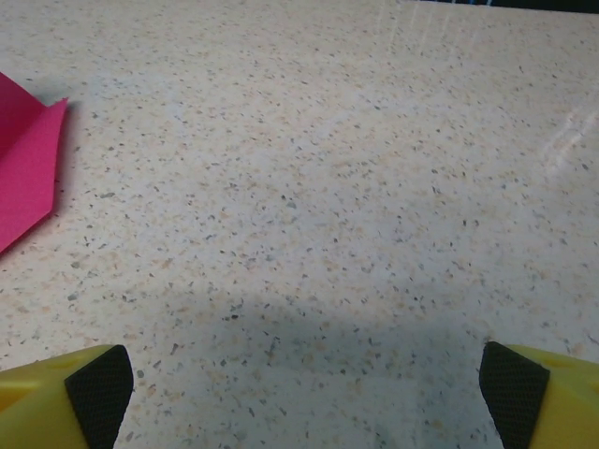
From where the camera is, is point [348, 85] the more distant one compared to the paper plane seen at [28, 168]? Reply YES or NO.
YES
